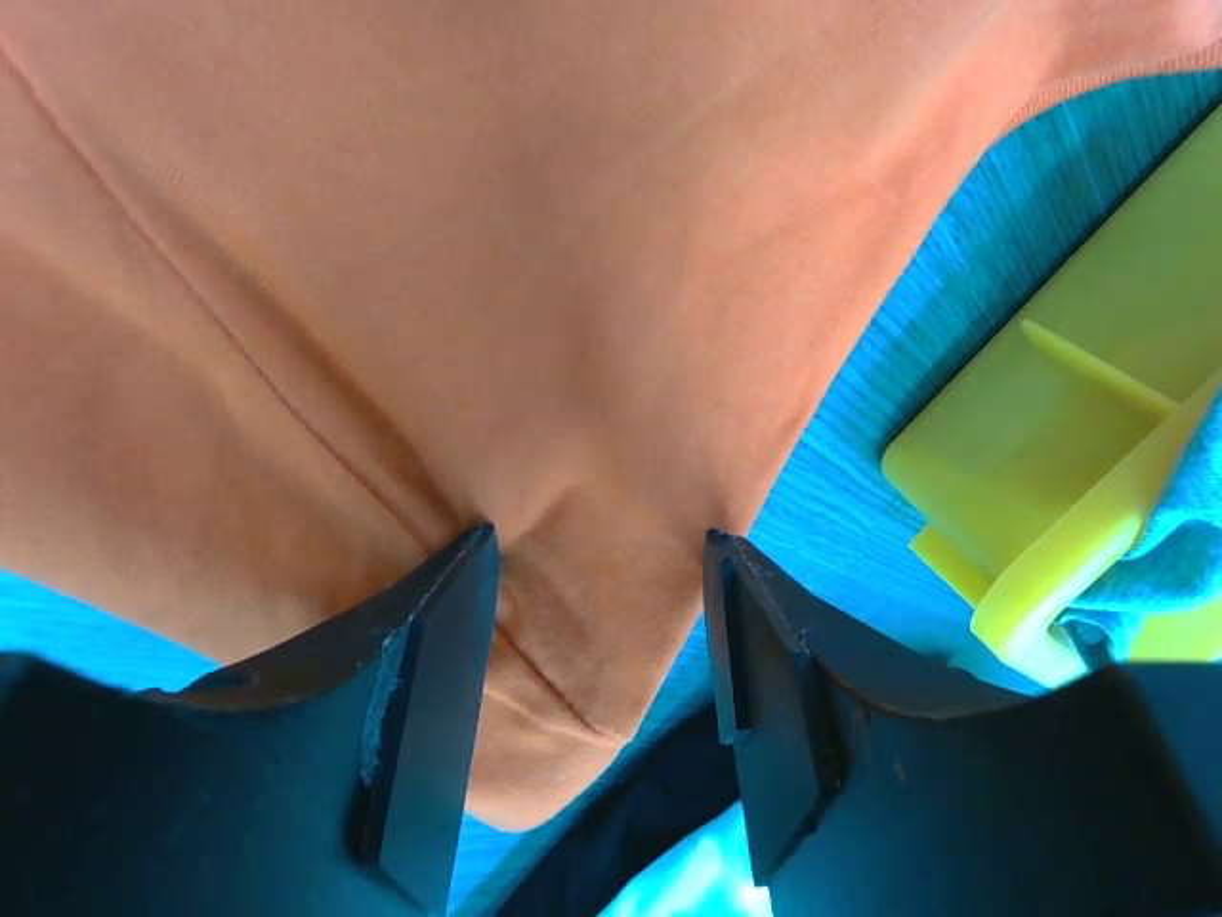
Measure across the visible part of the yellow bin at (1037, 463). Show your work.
True size ≈ 12.5 cm
Edges: (967, 599), (1188, 137)
Size in the image = √((1188 − 967)² + (599 − 137)²) = 512 px
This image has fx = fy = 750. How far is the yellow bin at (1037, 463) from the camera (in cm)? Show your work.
Depth = focal length × true size ÷ size in the image = 750 × 12.5 ÷ 512 = 18.3 cm
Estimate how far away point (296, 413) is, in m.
0.115
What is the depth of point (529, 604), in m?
0.156
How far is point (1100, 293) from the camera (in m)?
0.178
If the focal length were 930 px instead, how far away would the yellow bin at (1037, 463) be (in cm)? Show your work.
Depth = focal length × true size ÷ size in the image = 930 × 12.5 ÷ 512 = 22.7 cm
